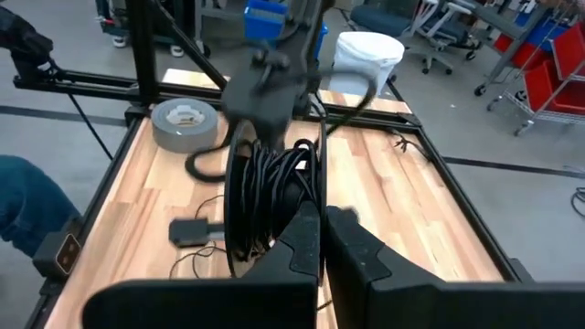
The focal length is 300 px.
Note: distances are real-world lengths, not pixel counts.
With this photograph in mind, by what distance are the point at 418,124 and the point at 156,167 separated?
2.302 ft

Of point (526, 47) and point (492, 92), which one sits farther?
point (492, 92)

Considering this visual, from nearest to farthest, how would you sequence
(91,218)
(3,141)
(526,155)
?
(91,218)
(3,141)
(526,155)

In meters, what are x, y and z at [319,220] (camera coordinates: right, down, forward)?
(0.008, 0.017, 0.089)

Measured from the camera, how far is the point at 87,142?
5.199 feet

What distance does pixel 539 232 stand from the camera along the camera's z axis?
184.1 cm

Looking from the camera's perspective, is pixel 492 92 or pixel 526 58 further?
pixel 492 92

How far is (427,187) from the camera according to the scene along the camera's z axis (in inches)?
27.39

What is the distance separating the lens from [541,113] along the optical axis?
2.634m

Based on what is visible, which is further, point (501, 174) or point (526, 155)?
point (526, 155)

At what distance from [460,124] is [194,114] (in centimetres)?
265.2

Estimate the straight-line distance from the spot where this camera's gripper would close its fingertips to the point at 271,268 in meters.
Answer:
0.050

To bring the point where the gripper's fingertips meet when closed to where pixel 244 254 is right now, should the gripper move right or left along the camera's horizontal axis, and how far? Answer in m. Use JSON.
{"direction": "left", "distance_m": 0.030}

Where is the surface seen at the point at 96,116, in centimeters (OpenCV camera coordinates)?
(-117.9, -29.5, 174.8)

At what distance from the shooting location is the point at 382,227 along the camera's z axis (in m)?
0.579

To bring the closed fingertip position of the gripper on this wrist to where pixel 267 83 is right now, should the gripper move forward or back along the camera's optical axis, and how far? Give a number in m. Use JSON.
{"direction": "forward", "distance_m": 0.149}

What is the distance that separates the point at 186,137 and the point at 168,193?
4.73 inches

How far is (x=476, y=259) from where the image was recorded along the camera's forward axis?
567 millimetres

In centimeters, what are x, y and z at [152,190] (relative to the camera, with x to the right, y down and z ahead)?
(-25.7, 4.5, 53.2)

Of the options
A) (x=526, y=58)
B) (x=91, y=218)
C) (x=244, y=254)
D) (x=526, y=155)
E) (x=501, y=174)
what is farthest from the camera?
(x=526, y=58)

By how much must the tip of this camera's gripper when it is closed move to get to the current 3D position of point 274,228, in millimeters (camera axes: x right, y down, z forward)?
(-18, 7, 11)

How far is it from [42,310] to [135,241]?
130 mm

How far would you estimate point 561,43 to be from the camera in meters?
2.496

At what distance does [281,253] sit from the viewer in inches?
2.66

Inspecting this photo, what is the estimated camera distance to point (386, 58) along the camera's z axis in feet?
5.865

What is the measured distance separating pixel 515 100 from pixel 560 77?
44.3 centimetres

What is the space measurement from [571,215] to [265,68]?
267.2 cm
